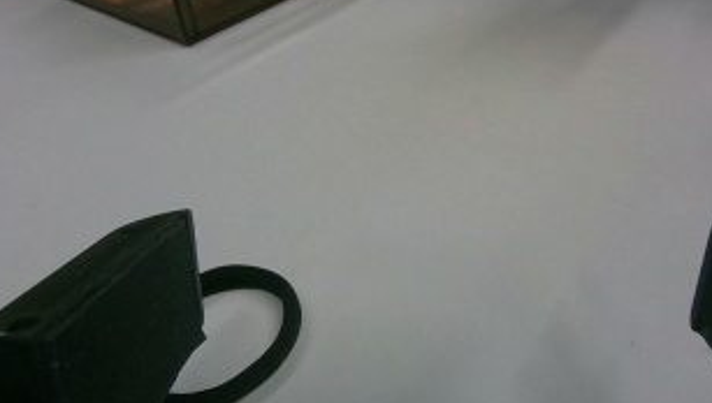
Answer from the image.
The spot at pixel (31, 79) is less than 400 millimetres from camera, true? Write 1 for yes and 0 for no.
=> 1
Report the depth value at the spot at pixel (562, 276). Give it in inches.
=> Approx. 6.6 inches.
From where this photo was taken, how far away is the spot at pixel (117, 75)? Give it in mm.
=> Approx. 277 millimetres.
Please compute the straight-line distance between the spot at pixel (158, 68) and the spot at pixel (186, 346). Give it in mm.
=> Approx. 228 millimetres.
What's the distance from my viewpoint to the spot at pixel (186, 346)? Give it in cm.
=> Approx. 8.9 centimetres.
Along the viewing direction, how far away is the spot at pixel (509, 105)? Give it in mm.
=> Approx. 245 millimetres.
